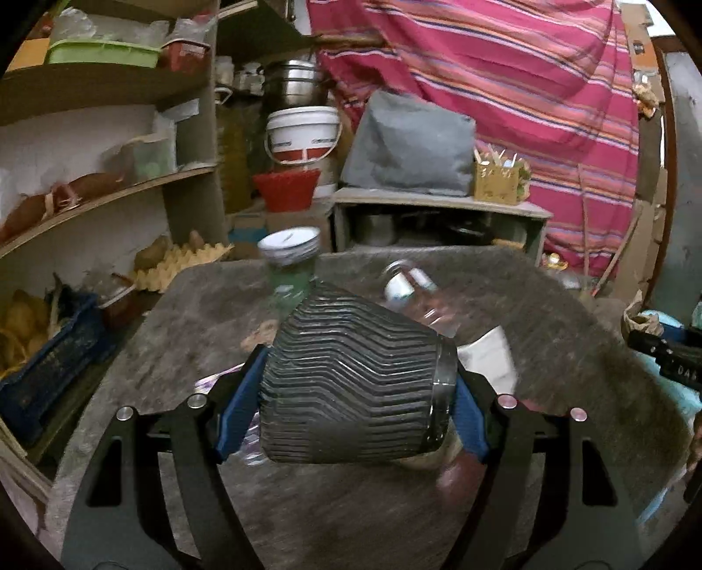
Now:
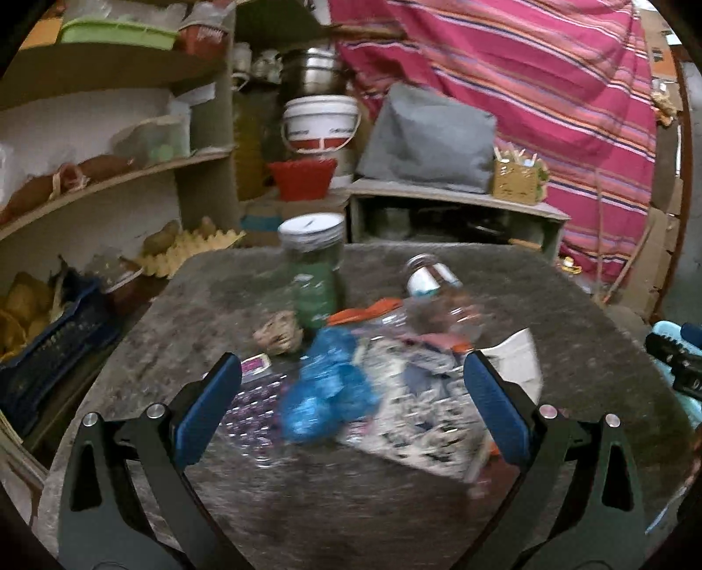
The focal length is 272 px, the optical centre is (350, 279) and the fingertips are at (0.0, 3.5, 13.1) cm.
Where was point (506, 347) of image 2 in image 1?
[480, 345]
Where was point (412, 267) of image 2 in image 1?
[389, 273]
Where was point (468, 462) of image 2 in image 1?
[442, 455]
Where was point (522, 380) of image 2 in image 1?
[496, 376]
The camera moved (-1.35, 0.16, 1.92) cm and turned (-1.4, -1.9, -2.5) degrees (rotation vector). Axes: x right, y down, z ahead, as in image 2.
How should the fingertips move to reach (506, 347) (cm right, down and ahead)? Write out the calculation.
Same point in image 1: (480, 345)
Lens distortion: too large to triangulate
Depth ~ 21.7 cm
Right of the camera ~ 14.5 cm
Down from the camera ~ 6.4 cm
Offset = (right, down, depth) - fingertips = (14.5, 6.4, 21.7) - (0.0, 3.5, 13.1) = (14.5, 2.9, 8.6) cm
Would closing now pinch that exact spot? no
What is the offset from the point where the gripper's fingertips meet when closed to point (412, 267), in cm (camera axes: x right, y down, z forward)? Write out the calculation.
Same point in image 1: (389, 273)
Lens distortion: too large to triangulate
Depth ~ 35.0 cm
Right of the camera = (x - centre x) * depth / focal length = (412 - 350) * 35.0 / 272 = 8.0 cm
Down from the camera = (y - centre y) * depth / focal length = (267 - 279) * 35.0 / 272 = -1.5 cm
Offset = (right, down, depth) - fingertips = (8.0, -1.5, 35.0) - (0.0, 3.5, 13.1) = (8.0, -5.0, 21.9) cm
Would closing now pinch that exact spot? no
